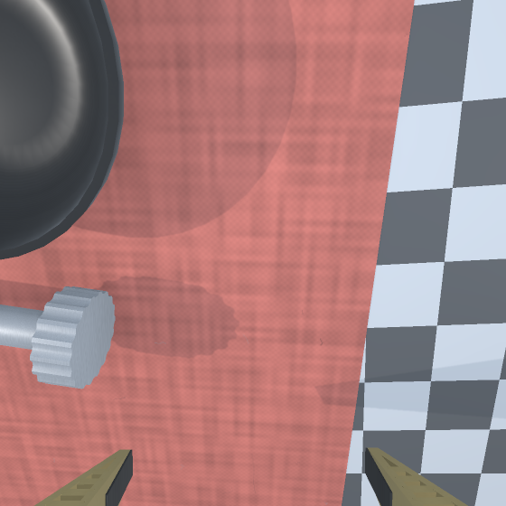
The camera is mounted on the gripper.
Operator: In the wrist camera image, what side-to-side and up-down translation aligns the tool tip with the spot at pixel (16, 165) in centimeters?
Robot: Aiming the tool tip at the spot at pixel (16, 165) without moving forward requires 8.8 cm to the left and 10.7 cm up.
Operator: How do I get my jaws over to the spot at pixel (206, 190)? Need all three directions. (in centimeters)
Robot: In gripper coordinates, the offset from the fingertips to the spot at pixel (206, 190) is 1.7 cm to the left, 9.8 cm up and 1.6 cm forward.
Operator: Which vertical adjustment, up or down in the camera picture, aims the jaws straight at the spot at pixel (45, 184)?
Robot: From the wrist cam's viewpoint, getting the tool on the spot at pixel (45, 184) means going up.
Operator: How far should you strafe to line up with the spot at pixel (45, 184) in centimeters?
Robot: To line the gripper up with the spot at pixel (45, 184), it needs to move 7.6 cm to the left.
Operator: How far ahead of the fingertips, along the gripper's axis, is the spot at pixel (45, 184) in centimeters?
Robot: Along where the gripper points, the separation between its tips and the spot at pixel (45, 184) is 1.1 cm.
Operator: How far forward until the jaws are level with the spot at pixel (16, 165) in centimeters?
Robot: The spot at pixel (16, 165) lies ahead of the gripper tips, along the gripper axis, by 1.4 cm.
